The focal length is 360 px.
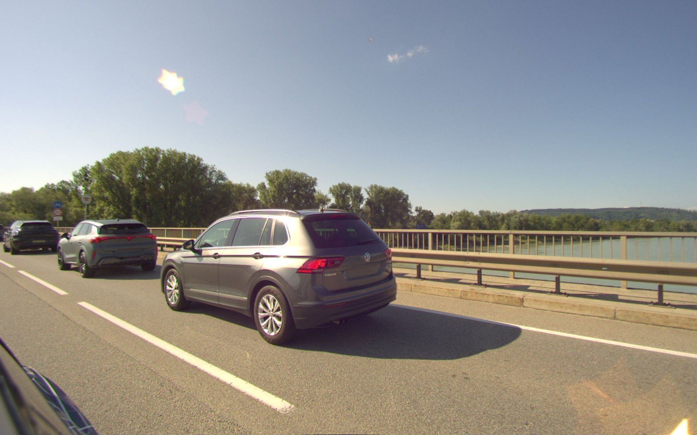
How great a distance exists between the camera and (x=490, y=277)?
26.0ft

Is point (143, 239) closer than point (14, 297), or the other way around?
point (14, 297)

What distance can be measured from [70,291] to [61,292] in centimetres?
16

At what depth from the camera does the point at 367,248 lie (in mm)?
4108

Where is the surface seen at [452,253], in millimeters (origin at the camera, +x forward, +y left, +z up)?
(6957, -2102, -701)

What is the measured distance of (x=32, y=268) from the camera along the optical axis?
497 inches

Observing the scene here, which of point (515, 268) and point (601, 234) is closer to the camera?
point (515, 268)

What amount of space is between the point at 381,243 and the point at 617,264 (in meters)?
3.69

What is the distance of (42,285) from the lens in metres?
8.96

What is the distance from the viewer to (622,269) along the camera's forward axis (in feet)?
17.3

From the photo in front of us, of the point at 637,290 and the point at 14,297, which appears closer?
the point at 637,290

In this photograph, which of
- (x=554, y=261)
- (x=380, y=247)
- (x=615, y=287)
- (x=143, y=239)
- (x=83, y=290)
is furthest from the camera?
(x=143, y=239)

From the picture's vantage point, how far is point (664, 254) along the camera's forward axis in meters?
6.11

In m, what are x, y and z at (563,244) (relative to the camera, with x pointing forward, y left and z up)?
(6.96, -4.25, -0.52)

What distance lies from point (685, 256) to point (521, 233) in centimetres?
249

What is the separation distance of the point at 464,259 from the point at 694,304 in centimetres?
324

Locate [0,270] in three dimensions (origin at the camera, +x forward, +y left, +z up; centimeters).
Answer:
(1218, 1153, -179)

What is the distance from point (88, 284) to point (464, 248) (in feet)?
30.2

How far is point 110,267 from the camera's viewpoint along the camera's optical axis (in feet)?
31.3

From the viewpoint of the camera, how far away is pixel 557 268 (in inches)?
231

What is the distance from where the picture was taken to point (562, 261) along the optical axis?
578 centimetres

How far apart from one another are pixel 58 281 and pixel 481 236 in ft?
34.9

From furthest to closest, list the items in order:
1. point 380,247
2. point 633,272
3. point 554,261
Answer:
point 554,261 → point 633,272 → point 380,247
